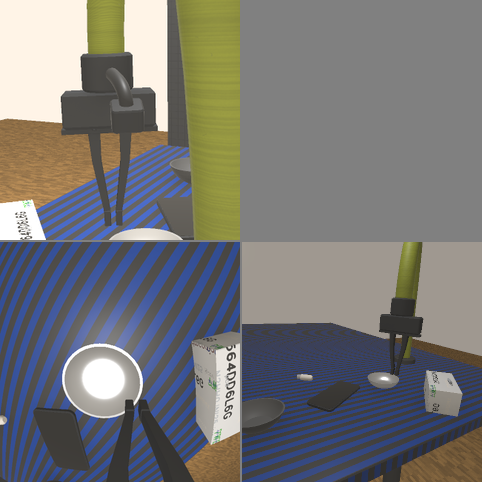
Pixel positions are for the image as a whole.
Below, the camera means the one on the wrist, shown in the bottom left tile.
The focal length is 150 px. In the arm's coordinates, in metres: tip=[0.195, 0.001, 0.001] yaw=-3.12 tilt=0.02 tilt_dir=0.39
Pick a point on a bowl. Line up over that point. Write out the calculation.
Bowl: pixel (102, 380)
Spot straight below the gripper: (133, 390)
Gap right in the picture ≈ -0.039 m
Gap up in the picture ≈ 0.008 m
Picture right, in the arm's axes = (cos(yaw), sin(yaw)) = (cos(-3.12), sin(-3.12)) = (-1.000, -0.022)
Picture up, in the arm's axes = (-sin(yaw), cos(yaw)) = (0.022, -1.000)
Move = gap right × picture right + gap up × picture up = -0.039 × (-1.000, -0.022) + 0.008 × (0.022, -1.000) = (0.039, -0.007) m
Target = tip + move = (0.195, 0.001) + (0.039, -0.007) = (0.234, -0.006) m
Length of the move = √(0.039² + (-0.007)²) = 0.040 m
Already lined up (within 0.02 m)? 0.040 ≥ 0.02, so no
